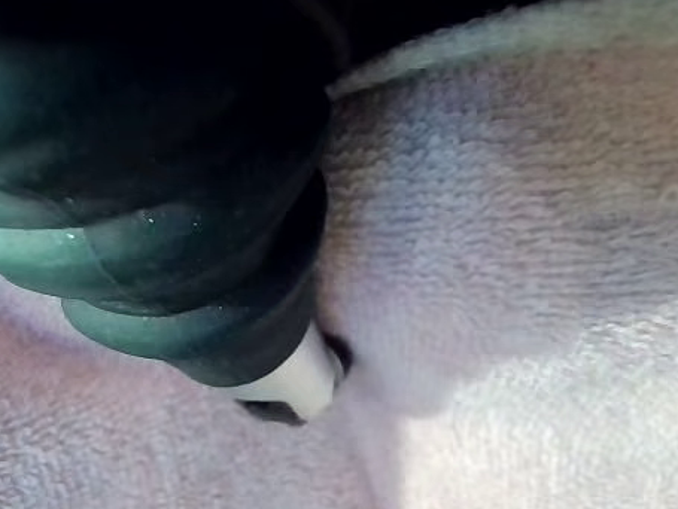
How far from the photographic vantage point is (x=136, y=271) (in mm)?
55

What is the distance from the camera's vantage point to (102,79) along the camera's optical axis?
0.044 meters

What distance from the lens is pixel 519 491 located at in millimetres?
92

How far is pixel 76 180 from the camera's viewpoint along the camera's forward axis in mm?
47

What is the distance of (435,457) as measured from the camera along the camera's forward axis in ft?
0.306

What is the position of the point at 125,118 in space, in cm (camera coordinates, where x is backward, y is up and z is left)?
(-4.6, 1.3, 2.1)

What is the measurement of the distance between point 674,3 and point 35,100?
0.095 metres

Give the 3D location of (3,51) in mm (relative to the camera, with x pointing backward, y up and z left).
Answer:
(-39, 17, 28)

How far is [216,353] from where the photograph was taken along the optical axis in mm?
63

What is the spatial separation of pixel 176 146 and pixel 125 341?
0.029 meters

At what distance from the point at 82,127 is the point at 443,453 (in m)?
0.086

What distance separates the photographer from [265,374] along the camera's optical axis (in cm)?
7.0

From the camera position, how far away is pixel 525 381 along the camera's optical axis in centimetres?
8.4

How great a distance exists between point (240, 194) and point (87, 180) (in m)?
0.016

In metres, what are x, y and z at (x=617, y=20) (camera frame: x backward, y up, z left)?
(-0.077, 0.038, -0.045)

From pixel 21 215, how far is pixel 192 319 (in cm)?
2.2

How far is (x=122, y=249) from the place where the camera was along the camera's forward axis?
0.054 meters
